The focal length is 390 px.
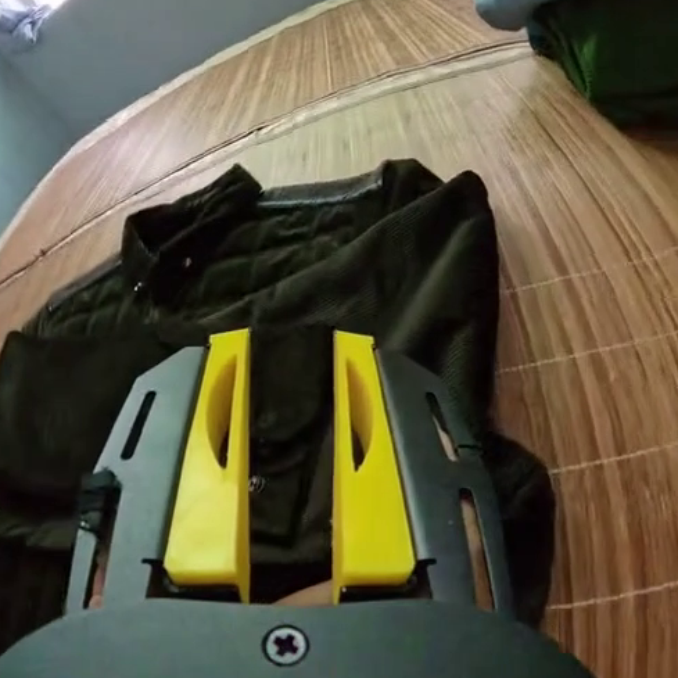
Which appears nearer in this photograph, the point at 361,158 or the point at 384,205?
the point at 384,205

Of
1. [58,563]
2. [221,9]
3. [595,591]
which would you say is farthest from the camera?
[221,9]

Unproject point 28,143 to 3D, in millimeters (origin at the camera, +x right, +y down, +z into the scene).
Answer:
(-1674, -1111, 1525)

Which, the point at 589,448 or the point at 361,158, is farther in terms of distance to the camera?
the point at 361,158

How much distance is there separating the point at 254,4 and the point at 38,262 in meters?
1.698

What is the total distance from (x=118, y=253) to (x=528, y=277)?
0.512 meters

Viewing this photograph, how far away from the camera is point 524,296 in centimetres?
25.2

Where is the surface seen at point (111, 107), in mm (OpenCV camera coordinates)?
(-1279, -1369, 1757)

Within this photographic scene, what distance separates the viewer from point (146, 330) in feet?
1.124

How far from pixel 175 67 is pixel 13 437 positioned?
2117 mm

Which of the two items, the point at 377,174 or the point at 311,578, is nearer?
the point at 311,578

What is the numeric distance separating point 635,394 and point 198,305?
0.361 meters

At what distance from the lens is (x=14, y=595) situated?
244 millimetres

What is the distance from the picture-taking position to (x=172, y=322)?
0.336 m

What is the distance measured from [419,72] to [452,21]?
22.6cm

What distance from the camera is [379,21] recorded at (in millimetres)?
676

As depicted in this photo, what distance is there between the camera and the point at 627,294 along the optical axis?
0.218m

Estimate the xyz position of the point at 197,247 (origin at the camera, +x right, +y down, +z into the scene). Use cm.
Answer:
(-14.9, -9.9, 38.5)

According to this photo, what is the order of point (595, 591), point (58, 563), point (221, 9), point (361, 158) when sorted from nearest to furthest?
point (595, 591) < point (58, 563) < point (361, 158) < point (221, 9)

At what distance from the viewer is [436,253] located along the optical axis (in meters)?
0.264

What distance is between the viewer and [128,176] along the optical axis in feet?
2.287

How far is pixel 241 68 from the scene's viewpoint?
0.827 metres

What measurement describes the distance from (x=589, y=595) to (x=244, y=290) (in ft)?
1.118
